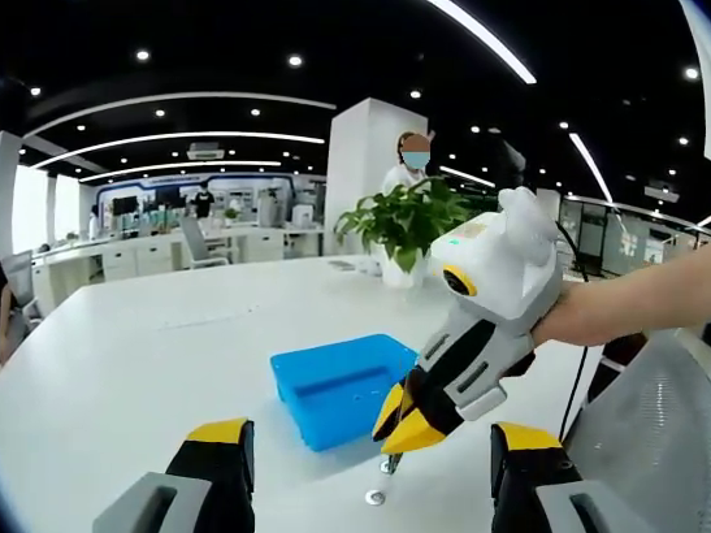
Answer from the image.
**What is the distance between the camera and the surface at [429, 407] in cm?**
Approx. 16 cm

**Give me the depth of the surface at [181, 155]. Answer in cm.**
Approx. 437 cm

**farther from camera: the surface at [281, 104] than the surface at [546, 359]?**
Yes

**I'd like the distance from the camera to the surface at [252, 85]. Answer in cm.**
Approx. 280 cm

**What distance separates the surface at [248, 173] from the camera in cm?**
Approx. 492 cm

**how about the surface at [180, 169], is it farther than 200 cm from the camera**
Yes

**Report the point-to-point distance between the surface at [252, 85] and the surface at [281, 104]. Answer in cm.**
Approx. 76 cm

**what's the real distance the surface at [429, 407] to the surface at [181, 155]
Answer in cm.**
Approx. 600 cm

